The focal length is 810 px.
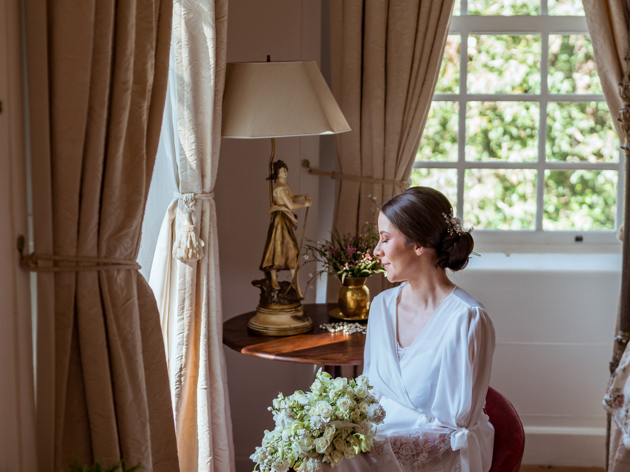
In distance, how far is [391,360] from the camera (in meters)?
2.47

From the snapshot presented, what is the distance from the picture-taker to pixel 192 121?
2682mm

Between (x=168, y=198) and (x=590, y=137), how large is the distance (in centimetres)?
210

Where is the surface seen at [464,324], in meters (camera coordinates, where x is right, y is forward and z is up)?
(0.41, 2.27, -0.24)

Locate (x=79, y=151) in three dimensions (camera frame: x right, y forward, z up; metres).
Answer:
(-0.44, 1.50, 0.16)

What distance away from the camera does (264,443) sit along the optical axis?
2.15m

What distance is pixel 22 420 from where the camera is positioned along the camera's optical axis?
56.7 inches

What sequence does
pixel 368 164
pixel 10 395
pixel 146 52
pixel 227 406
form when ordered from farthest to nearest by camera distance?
pixel 368 164 > pixel 227 406 > pixel 146 52 > pixel 10 395

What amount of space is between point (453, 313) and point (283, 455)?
65 centimetres

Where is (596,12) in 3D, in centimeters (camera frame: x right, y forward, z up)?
(120, 346, 95)

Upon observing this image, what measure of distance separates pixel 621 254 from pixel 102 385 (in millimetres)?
2977

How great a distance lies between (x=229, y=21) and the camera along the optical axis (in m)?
3.45

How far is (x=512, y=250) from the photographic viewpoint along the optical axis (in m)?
3.92

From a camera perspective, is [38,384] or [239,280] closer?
[38,384]

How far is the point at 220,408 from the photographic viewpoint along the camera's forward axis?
113 inches

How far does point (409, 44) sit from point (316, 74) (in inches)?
33.4

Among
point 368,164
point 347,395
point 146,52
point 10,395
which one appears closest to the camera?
point 10,395

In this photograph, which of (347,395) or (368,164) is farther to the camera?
(368,164)

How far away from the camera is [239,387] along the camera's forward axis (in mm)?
3662

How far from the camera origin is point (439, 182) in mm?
3918

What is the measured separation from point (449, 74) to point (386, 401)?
1.92 meters

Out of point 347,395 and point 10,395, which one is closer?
point 10,395

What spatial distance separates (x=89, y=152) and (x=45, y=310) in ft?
1.01
